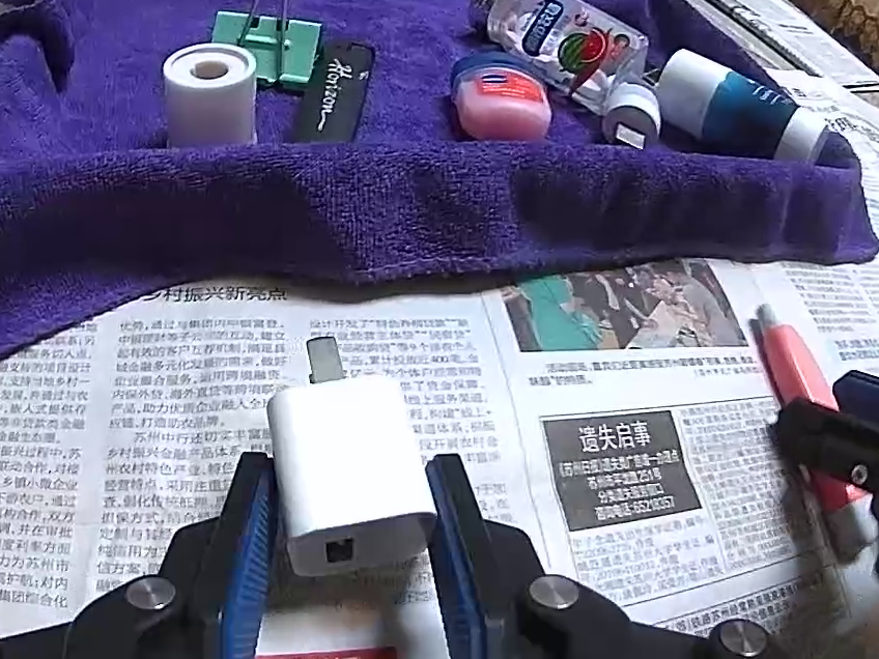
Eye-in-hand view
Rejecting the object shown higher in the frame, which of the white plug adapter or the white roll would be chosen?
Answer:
the white plug adapter
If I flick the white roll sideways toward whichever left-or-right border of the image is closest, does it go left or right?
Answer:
left
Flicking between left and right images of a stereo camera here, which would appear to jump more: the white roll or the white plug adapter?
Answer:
the white plug adapter
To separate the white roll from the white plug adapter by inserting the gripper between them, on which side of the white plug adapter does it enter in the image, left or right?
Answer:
left
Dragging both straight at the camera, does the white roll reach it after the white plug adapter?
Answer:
yes
